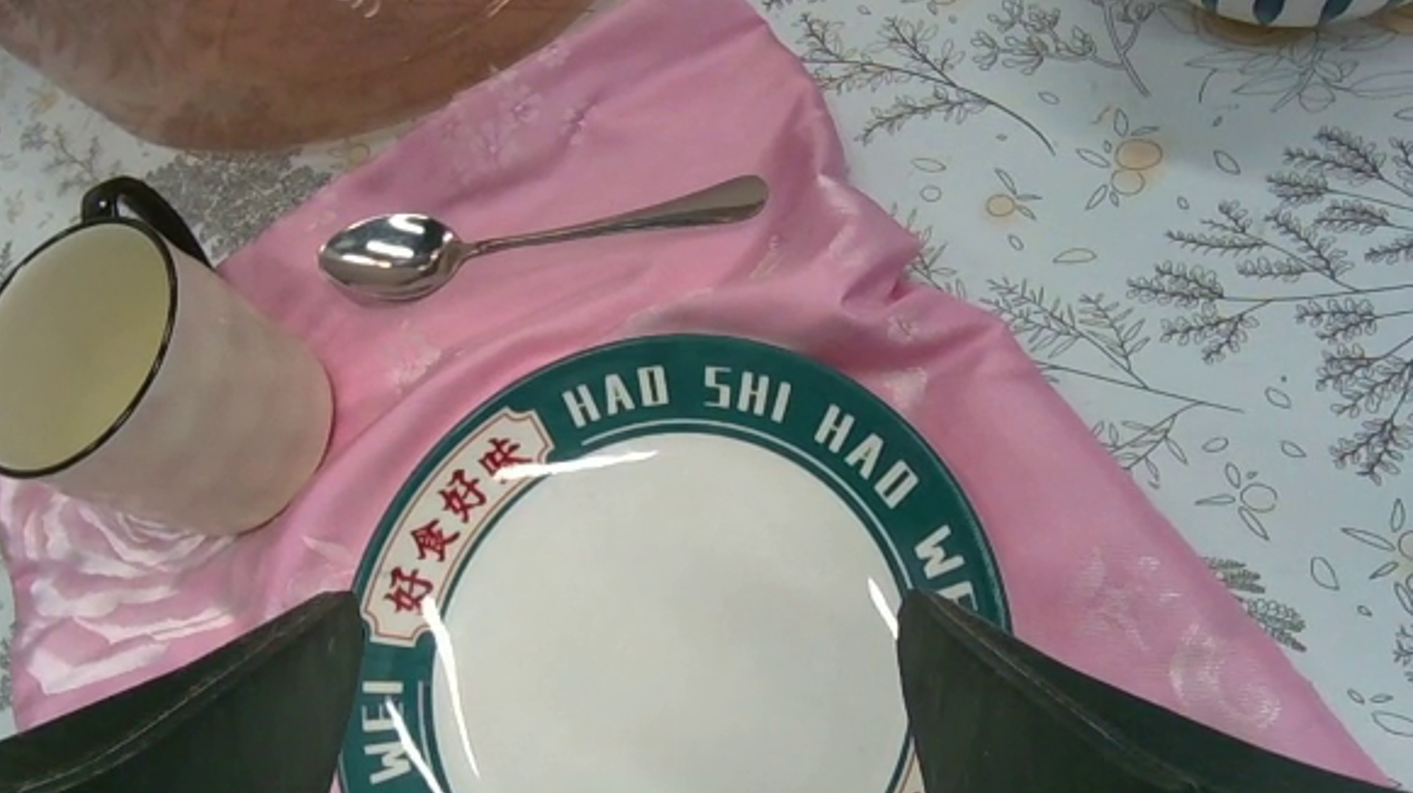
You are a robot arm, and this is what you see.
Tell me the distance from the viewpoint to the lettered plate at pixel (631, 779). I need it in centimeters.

27.4 centimeters

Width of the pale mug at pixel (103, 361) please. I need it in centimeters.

8.2 centimeters

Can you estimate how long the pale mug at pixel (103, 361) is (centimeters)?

11.5 centimeters

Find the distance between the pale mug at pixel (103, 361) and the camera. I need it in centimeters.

31.6 centimeters

